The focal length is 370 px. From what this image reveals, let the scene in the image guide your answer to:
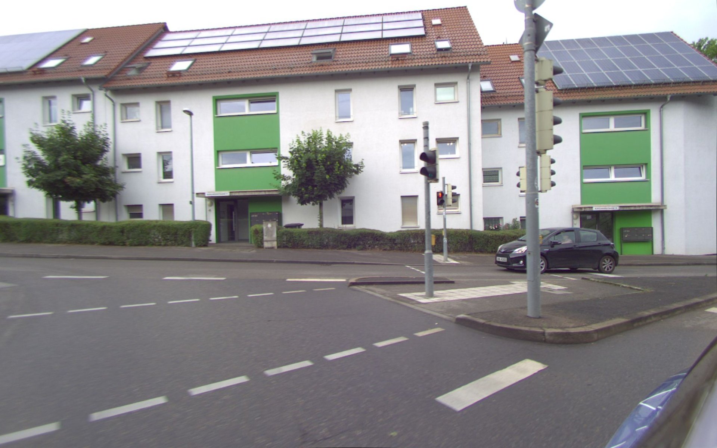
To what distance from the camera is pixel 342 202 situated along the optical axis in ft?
72.1

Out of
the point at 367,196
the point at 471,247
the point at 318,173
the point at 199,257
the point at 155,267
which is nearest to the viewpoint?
the point at 155,267

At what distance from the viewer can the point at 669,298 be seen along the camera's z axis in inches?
262

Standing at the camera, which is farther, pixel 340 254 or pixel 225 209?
pixel 225 209

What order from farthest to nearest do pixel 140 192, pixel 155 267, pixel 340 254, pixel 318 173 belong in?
pixel 140 192, pixel 318 173, pixel 340 254, pixel 155 267

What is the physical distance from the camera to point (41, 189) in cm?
1777

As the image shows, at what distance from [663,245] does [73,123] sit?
31.2m

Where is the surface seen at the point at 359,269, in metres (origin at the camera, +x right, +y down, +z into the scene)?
(0.18, 1.49, 11.61)

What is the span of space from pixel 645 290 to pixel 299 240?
1265 centimetres

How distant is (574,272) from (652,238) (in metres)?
12.8

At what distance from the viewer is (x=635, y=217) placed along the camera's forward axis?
67.1ft

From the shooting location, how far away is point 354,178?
1918 cm

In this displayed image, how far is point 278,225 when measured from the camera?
17481 millimetres

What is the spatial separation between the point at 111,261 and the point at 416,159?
45.5 ft

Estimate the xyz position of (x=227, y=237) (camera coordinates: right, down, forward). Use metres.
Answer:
(-7.34, 1.00, 21.64)

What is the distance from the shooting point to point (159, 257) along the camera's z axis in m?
13.7

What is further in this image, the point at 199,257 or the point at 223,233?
the point at 223,233

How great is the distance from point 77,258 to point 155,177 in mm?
7740

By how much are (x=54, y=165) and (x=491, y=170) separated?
22.6 meters

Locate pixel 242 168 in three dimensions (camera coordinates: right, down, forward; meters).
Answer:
(-5.93, -2.61, 19.83)

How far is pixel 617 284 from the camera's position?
870cm

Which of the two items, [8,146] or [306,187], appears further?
[8,146]

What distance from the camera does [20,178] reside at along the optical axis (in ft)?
69.9
